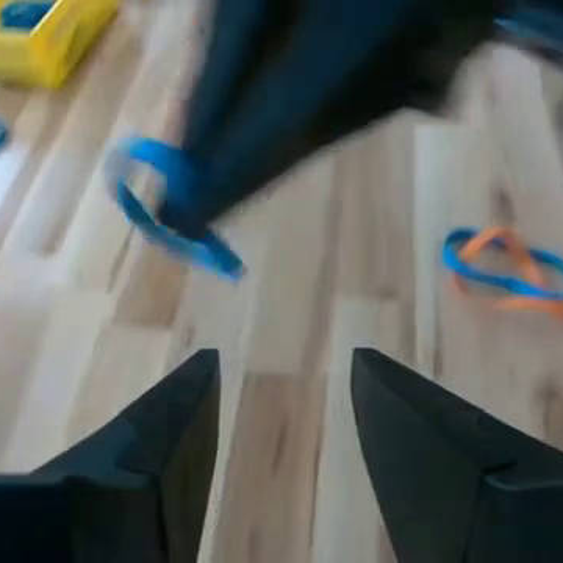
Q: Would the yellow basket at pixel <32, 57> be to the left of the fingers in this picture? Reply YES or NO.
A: YES
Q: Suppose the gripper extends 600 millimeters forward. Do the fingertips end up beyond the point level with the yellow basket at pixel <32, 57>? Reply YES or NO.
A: YES
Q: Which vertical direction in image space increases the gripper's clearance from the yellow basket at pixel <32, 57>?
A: Down
